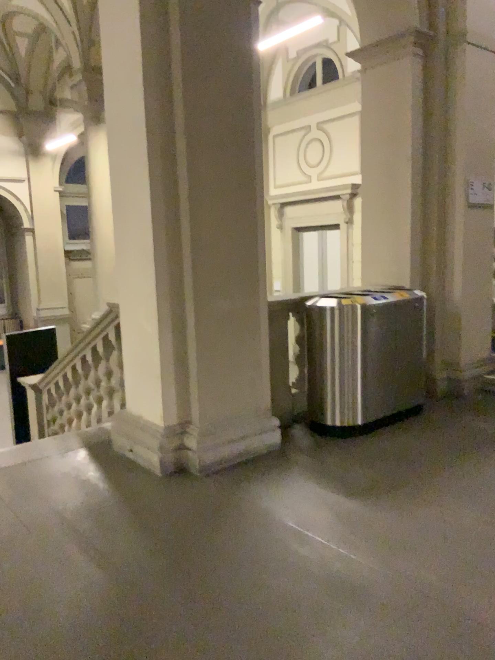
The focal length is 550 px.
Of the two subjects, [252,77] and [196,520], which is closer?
[196,520]

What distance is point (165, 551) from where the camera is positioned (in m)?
2.57

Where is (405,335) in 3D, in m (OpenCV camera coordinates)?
(1.24, 0.10, 4.30)

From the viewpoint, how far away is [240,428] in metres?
3.70

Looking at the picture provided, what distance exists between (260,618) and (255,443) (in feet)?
5.43

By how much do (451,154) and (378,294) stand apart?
5.51 ft

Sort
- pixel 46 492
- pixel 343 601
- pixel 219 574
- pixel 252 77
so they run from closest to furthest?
pixel 343 601
pixel 219 574
pixel 46 492
pixel 252 77

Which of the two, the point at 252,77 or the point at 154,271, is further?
the point at 252,77

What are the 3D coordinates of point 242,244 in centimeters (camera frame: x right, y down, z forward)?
(-3, -52, 365)

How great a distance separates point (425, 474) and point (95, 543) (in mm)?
1962

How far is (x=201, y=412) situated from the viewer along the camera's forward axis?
3.55m

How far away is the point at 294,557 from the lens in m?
2.50

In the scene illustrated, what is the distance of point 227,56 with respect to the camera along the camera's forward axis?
11.4ft

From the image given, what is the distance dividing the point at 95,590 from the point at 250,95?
3.04 metres

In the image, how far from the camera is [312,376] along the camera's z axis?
14.2 ft

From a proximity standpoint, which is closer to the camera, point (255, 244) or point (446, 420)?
point (255, 244)

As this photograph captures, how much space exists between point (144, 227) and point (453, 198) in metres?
2.93

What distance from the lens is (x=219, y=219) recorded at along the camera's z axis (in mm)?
3502

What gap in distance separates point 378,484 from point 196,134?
2.37m

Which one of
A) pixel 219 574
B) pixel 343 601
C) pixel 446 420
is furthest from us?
pixel 446 420

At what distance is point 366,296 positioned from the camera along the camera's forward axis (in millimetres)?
4016

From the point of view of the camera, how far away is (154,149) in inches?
132

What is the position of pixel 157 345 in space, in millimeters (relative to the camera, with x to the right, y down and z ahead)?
(-566, 144, 3490)
